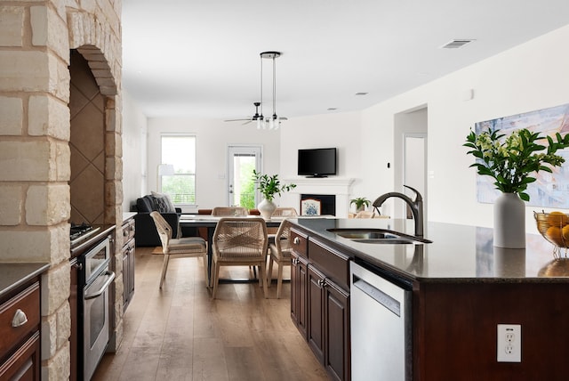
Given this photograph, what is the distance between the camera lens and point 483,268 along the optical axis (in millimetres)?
1644

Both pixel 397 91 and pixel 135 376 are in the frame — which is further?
pixel 397 91

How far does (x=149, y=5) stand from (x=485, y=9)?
117 inches

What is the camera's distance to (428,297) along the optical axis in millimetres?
1537

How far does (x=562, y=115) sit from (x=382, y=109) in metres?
4.86

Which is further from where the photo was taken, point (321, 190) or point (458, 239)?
point (321, 190)

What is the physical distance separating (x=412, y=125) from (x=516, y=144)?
752 cm

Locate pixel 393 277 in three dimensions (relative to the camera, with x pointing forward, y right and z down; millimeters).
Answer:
(1794, 382, 304)

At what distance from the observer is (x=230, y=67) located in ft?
22.2

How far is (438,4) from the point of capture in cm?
442

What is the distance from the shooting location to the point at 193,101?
31.7ft

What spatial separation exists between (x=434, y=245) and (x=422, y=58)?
4.60 m

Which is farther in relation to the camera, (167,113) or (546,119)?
(167,113)

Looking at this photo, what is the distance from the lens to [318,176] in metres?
11.5

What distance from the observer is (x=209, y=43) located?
5.62 m

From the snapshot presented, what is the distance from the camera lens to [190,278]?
608 centimetres

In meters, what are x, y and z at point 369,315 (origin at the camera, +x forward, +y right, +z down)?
(1.96, 0.33, 0.48)

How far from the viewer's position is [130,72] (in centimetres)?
714

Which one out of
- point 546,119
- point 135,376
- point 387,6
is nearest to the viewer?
point 135,376

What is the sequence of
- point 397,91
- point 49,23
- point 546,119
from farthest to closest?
point 397,91 > point 546,119 > point 49,23

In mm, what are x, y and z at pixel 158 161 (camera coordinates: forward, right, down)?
(12000, -2955, -679)

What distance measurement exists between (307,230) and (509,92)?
3.92m

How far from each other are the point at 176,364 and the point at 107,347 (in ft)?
1.80
